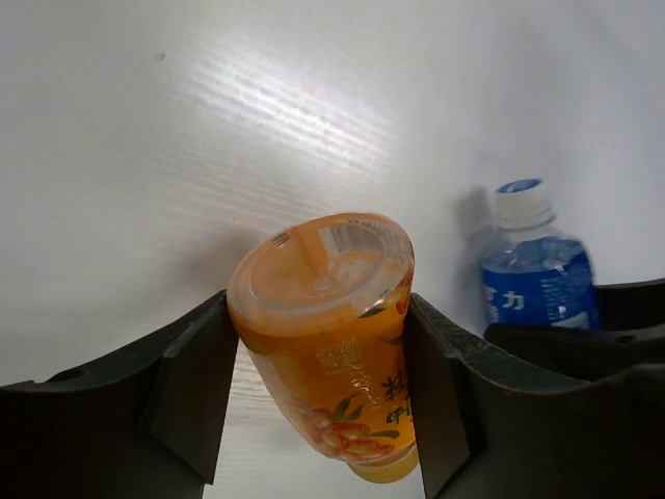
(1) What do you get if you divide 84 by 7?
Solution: 84 divided by 7 is 12.
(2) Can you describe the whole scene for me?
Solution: A black gripper is holding an orange bottle decorated with pictures of fruit and leaves, with its base tilted toward the camera. To the right is a clear bottle with a blue label and a white and blue cap, next to some more black parts. The surface behind them is plain and whitish, with a bright patch of reflected light.
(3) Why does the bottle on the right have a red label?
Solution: Its label is actually blue, with white writing on it.
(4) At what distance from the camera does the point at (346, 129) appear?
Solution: 0.203 m
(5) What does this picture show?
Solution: It shows a black gripper holding an orange bottle over a pale surface, with a blue-labelled bottle off to the right.
